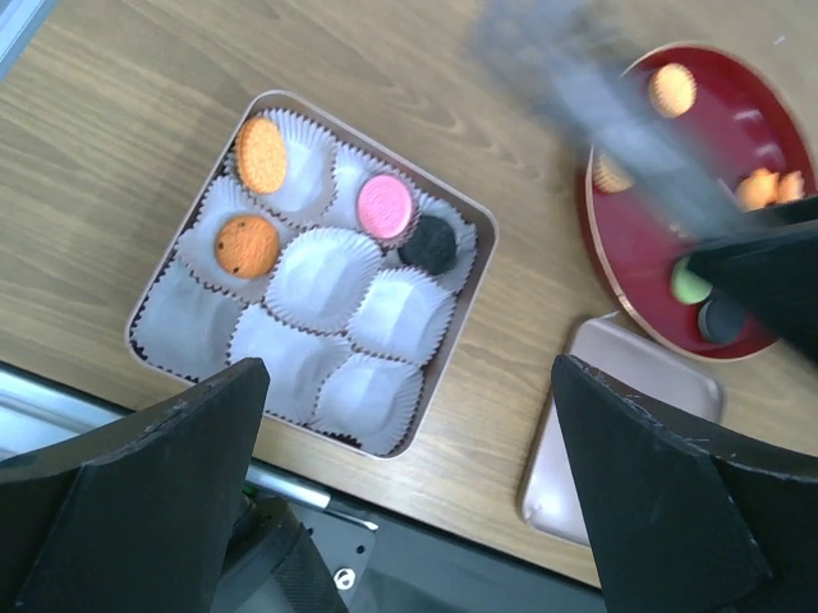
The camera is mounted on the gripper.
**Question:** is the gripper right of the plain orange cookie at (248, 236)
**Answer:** yes

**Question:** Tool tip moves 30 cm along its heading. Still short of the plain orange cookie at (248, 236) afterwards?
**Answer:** no

